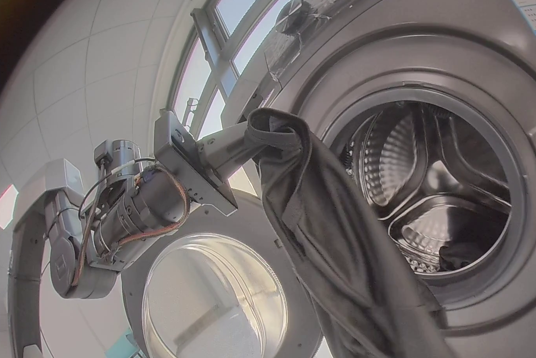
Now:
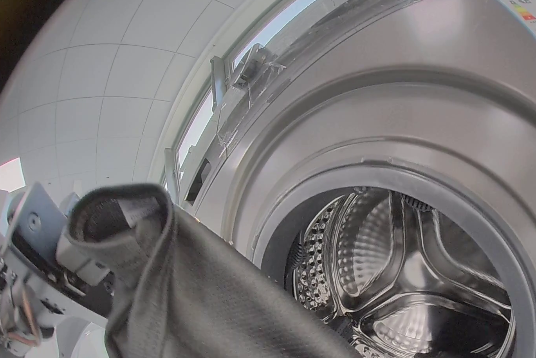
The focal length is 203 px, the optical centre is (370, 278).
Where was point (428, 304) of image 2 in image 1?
[450, 206]
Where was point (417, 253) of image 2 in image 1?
[439, 161]
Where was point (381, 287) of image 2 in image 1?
[407, 194]
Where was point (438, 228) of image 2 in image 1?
[456, 140]
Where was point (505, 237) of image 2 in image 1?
[495, 129]
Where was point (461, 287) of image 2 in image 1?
[480, 191]
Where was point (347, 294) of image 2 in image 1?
[377, 204]
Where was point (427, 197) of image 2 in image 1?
[445, 105]
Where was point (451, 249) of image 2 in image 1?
[469, 158]
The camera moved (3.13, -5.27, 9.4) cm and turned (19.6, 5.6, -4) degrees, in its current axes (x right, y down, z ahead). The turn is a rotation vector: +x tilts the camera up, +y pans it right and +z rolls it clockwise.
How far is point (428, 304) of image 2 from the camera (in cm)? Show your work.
In image 1: (450, 206)
Lens distortion: too large to triangulate
Depth ≈ 44.6 cm
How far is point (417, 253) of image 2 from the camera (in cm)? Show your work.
In image 1: (439, 161)
Lens distortion: too large to triangulate
Depth ≈ 42.1 cm
